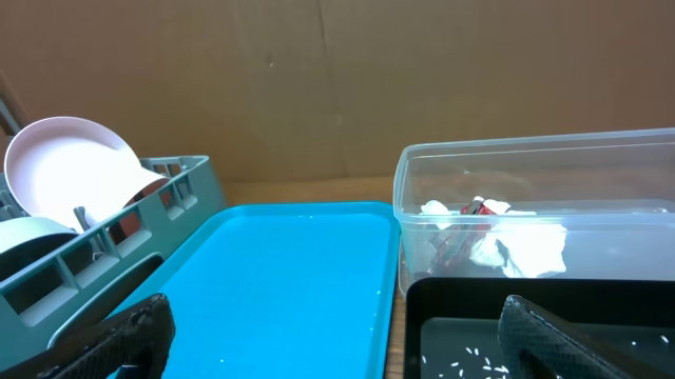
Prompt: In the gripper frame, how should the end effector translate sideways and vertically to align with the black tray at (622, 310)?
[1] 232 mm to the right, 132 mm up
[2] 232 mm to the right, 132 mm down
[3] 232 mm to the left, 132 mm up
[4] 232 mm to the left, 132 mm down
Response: [2] 232 mm to the right, 132 mm down

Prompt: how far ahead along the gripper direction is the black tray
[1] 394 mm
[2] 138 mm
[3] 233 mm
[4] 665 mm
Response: [2] 138 mm

